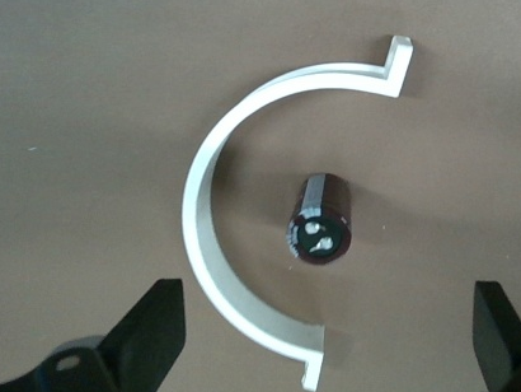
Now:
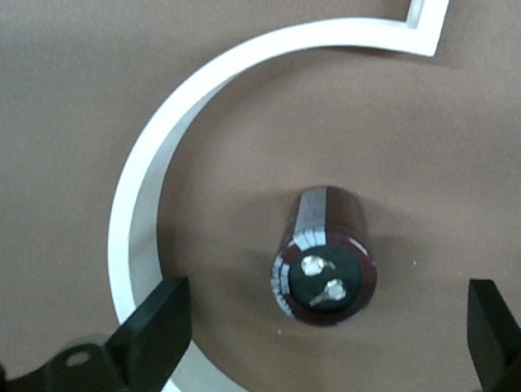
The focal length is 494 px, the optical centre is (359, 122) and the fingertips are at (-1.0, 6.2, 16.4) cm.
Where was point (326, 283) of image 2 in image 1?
[320, 239]
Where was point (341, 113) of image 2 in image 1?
[337, 126]
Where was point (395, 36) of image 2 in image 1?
[372, 83]
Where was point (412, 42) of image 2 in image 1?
[384, 88]
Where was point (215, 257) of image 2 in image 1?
[249, 214]
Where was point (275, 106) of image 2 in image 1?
[292, 119]
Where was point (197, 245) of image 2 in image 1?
[237, 206]
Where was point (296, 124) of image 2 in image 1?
[306, 131]
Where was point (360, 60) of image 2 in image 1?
[350, 93]
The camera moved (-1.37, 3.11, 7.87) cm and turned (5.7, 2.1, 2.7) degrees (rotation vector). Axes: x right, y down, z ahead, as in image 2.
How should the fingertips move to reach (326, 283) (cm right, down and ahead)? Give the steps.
Same point in image 1: (320, 239)
Lens distortion: small
With the camera's turn undone = (320, 239) rotated by (-5.7, -2.1, -2.7) degrees = (307, 295)
Parallax in x = 307 - 326 = -19 px
Pixels from centre = 307 - 359 = -52 px
Depth = (focal length * move right - pixels from centre * move ahead) / parallax = (494 * (-1.37) - (-52) * 7.87) / (-19) = (-676.78 - (-409.24)) / (-19) = -267.54 / (-19) = 14.1 cm
Right of the camera = (x - centre x) * depth / focal length = (326 - 359) * 14.1 / 494 = -0.9 cm
Down from the camera = (y - centre y) * depth / focal length = (283 - 122) * 14.1 / 494 = 4.6 cm
Offset = (right, down, depth) - fingertips = (-0.9, 4.6, 14.1) - (-1.0, 6.2, 16.4) = (0.1, -1.6, -2.3) cm
Would the fingertips close on that exact spot? no
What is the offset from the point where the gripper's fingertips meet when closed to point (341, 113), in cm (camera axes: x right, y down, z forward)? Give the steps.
Same point in image 1: (337, 126)
Lens distortion: small
With the camera's turn undone = (337, 126) rotated by (-5.7, -2.1, -2.7) degrees = (320, 177)
Parallax in y = 177 - 113 = 64 px
Pixels from centre = 177 - 122 = 55 px
Depth = (focal length * move down - pixels from centre * move ahead) / parallax = (494 * 3.11 - 55 * 7.87) / 64 = (1536.34 - 432.85) / 64 = 1103.49 / 64 = 17.2 cm
Right of the camera = (x - centre x) * depth / focal length = (341 - 359) * 17.2 / 494 = -0.6 cm
Down from the camera = (y - centre y) * depth / focal length = (113 - 122) * 17.2 / 494 = -0.3 cm
Offset = (right, down, depth) - fingertips = (-0.6, -0.3, 17.2) - (-1.0, 6.2, 16.4) = (0.4, -6.5, 0.8) cm
Would the fingertips close on that exact spot? no
